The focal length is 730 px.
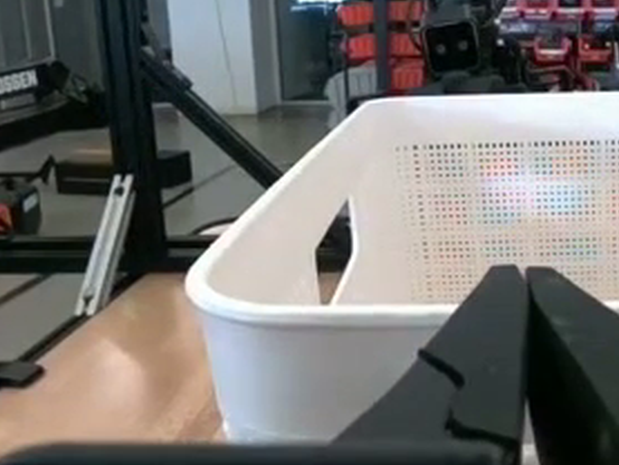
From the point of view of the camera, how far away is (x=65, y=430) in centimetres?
53.3

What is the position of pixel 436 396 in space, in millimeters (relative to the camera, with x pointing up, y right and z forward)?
(-15, 12, 66)

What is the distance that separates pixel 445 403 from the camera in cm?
6.5

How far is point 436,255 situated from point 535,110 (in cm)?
10.1

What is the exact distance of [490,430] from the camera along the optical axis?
59 millimetres

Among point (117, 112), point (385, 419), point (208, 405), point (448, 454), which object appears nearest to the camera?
point (448, 454)

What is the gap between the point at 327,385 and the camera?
5.47 inches

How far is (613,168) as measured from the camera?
1.261 ft

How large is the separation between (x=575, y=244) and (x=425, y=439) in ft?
1.21

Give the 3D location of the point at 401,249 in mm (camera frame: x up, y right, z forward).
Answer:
(-9, 52, 404)

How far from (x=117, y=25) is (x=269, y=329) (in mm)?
672

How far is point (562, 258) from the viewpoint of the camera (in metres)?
0.40

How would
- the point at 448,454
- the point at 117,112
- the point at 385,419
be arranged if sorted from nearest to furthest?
the point at 448,454 → the point at 385,419 → the point at 117,112

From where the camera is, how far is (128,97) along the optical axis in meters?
0.77

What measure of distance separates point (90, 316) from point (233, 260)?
590mm

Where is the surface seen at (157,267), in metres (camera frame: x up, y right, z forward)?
(-0.035, -0.157, 0.826)

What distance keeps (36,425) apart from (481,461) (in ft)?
1.82

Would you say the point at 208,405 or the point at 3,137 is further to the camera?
the point at 3,137

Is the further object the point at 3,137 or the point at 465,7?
the point at 3,137

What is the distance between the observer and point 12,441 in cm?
52.9

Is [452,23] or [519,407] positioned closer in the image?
[519,407]

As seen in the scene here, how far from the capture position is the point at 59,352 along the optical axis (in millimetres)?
655
